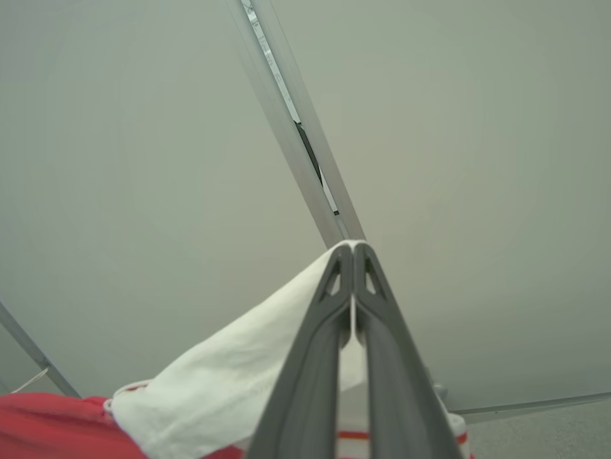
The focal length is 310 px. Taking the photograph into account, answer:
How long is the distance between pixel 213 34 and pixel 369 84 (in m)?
0.23

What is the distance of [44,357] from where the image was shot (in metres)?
0.94

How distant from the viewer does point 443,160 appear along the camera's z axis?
40.0 cm

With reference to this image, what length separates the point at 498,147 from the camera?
0.38m

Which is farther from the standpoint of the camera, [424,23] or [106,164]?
[106,164]

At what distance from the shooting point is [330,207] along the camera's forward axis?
48.7 cm

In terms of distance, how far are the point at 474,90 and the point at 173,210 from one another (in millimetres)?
509

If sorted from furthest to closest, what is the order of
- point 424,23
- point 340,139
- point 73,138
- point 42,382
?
point 42,382, point 73,138, point 340,139, point 424,23

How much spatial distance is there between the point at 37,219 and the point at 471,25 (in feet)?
2.80

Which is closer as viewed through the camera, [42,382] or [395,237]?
[395,237]

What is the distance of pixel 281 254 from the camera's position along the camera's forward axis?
554 mm

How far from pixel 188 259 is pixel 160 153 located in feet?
0.65

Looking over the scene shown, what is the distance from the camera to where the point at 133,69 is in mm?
492

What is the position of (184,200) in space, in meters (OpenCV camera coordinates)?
(-0.209, -0.050, 0.566)

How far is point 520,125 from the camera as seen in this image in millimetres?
362

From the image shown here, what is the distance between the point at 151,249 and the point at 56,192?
214 mm

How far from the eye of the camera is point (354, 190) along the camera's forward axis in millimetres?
455

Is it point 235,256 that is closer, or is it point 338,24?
point 338,24

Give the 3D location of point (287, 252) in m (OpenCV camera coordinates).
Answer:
(-0.031, 0.039, 0.549)

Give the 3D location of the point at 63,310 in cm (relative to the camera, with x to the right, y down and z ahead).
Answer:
(-58.4, 19.5, 80.6)

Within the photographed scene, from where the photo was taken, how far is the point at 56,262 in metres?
0.73

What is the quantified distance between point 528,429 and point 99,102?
0.79 m

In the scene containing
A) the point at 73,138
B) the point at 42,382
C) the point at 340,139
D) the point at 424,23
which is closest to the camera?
the point at 424,23
